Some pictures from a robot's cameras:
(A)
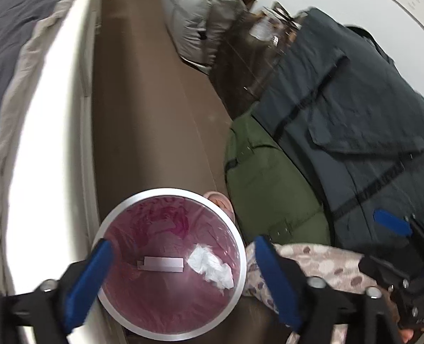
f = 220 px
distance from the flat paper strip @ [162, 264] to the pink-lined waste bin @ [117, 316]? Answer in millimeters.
approx. 253 mm
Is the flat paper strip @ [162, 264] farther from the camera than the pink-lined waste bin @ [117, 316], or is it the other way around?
the flat paper strip
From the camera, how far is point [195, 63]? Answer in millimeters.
approx. 918 mm
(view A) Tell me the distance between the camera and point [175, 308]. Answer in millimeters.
approx. 377 mm
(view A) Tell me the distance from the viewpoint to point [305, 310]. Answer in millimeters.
approx. 62 mm
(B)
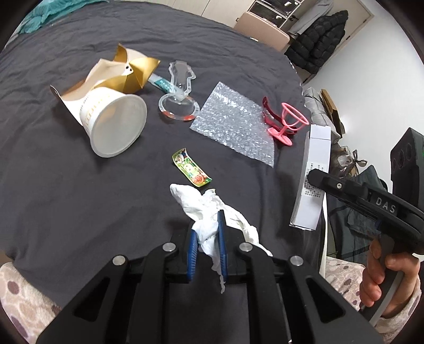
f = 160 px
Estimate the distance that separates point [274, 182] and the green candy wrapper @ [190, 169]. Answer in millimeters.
approx. 118 mm
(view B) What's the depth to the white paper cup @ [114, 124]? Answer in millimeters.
approx. 130 mm
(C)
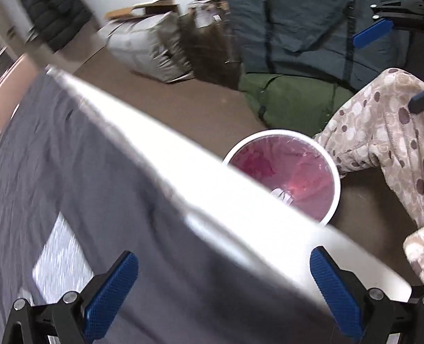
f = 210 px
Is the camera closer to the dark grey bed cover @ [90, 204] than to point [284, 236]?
no
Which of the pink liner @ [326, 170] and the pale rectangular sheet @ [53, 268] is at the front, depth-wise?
the pale rectangular sheet
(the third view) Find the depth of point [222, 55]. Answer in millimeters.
approx. 787 mm
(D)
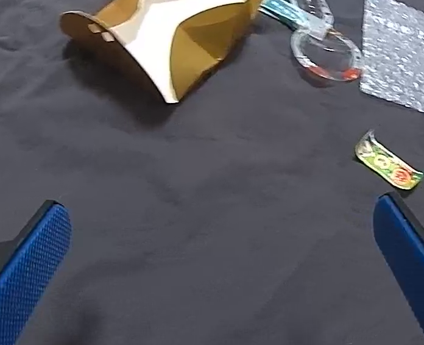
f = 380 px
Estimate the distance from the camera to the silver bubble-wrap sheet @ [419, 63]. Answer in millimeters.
approx. 280 mm
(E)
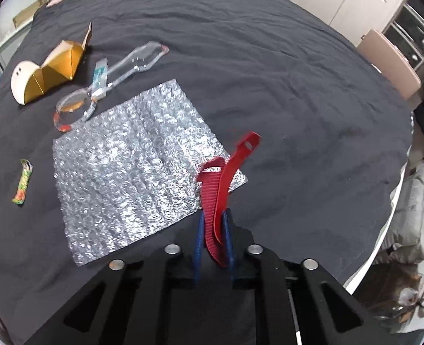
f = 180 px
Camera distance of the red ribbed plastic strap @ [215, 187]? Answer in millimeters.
approx. 128 mm
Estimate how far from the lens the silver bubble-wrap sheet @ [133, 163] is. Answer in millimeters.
approx. 134 mm
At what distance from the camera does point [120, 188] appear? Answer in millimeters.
approx. 125 mm
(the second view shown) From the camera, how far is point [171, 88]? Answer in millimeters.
approx. 227 mm
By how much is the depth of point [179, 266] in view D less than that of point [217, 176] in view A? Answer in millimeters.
555 mm
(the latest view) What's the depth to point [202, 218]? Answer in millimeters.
approx. 107 mm
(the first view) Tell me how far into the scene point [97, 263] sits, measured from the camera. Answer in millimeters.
approx. 82 mm
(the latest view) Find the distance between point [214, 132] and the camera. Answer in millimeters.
approx. 155 mm
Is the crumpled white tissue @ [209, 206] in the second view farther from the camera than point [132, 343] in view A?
no
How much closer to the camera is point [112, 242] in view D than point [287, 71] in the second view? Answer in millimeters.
379 mm
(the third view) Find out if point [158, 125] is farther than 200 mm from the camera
yes
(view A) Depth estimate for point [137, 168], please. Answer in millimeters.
approx. 658 mm
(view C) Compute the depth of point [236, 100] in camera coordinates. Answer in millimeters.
approx. 929 mm
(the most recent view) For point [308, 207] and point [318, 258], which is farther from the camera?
point [308, 207]
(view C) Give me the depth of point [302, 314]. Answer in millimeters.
approx. 130 mm
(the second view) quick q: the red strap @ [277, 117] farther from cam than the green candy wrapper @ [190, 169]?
yes
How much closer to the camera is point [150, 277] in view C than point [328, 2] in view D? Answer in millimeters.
139 mm
